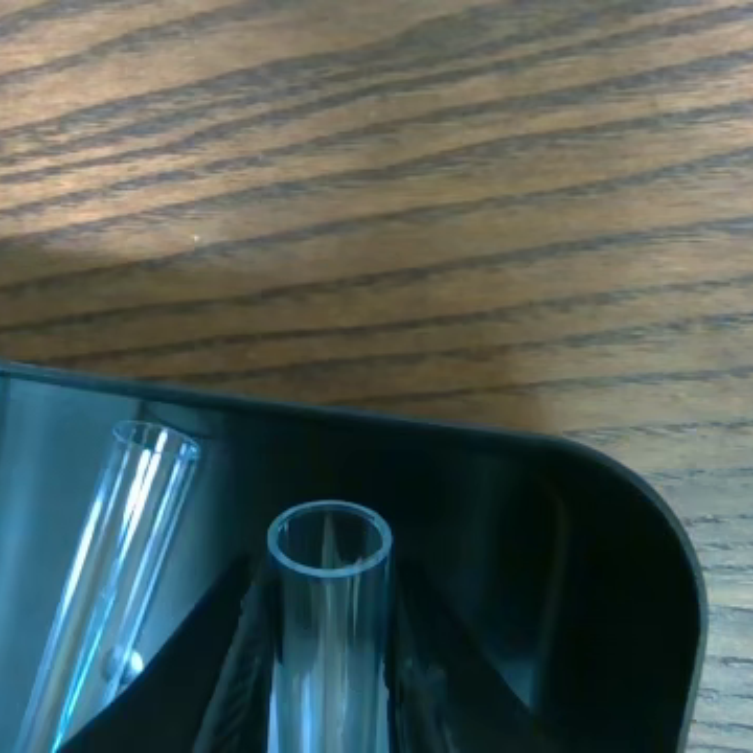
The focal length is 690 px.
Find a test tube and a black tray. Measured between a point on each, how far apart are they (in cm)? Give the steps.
Test tube: at (84, 672), depth ≈ 14.4 cm
Black tray: at (544, 536), depth ≈ 12.7 cm
Offset across the image ≈ 9.7 cm
Depth offset = 14.4 − 12.7 = 1.7 cm
Distance = √(offset across the image² + depth offset²) = √(9.7² + 1.7²) = 9.8 cm
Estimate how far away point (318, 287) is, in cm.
13.2
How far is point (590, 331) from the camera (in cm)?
12.5
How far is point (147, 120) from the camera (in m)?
0.137
